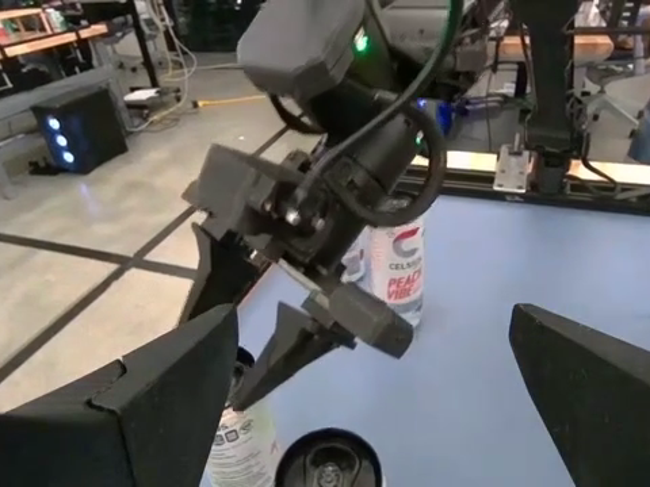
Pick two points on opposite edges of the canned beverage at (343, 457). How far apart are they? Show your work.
Real size ≈ 5.2 cm
Edge pixels: (282, 457), (377, 457)
Size in the image = 377 − 282 = 95 px
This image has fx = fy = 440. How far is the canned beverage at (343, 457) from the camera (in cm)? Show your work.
Distance from the camera = focal length × real size ÷ size in the image = 440 × 5.2 ÷ 95 = 24.1 cm
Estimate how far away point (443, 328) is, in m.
0.554
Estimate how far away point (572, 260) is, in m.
0.640
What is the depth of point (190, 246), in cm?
211.6
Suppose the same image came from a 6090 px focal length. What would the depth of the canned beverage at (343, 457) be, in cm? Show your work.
Distance from the camera = focal length × real size ÷ size in the image = 6090 × 5.2 ÷ 95 = 333.3 cm
